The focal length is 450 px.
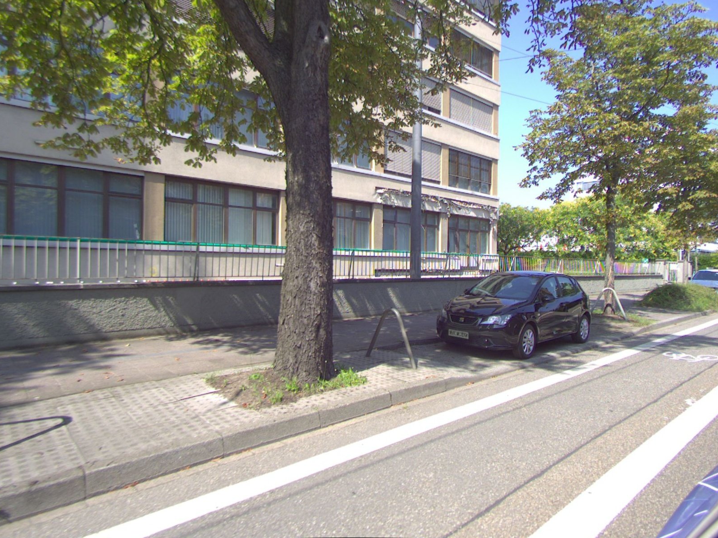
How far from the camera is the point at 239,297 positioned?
9183 millimetres

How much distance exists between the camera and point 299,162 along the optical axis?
519 centimetres

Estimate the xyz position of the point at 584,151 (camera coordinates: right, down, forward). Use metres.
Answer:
(6.13, -3.06, 12.08)

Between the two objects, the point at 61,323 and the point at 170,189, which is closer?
the point at 61,323

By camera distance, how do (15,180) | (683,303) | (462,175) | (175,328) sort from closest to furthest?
(175,328) < (15,180) < (683,303) < (462,175)

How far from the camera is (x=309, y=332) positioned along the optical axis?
8904 millimetres

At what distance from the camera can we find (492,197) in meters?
31.7

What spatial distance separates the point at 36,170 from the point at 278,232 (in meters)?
9.18

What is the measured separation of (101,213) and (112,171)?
146 cm

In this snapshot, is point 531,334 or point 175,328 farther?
point 175,328

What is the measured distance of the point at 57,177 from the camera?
48.2 ft

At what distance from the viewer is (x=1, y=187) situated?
14.0 meters

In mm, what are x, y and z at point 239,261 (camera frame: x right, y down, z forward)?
(-2463, -162, 9220)

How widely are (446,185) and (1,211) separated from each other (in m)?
22.2

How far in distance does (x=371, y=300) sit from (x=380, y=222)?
13246 millimetres

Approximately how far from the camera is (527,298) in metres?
7.85

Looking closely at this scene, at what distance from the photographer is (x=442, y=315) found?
8008mm

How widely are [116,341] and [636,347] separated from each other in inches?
375

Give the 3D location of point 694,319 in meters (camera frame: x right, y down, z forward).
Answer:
(9.92, 1.45, 13.24)

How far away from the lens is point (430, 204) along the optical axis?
27.1 metres

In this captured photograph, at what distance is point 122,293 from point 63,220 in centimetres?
963

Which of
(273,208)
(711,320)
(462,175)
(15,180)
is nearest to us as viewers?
(711,320)

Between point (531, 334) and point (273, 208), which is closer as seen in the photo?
point (531, 334)
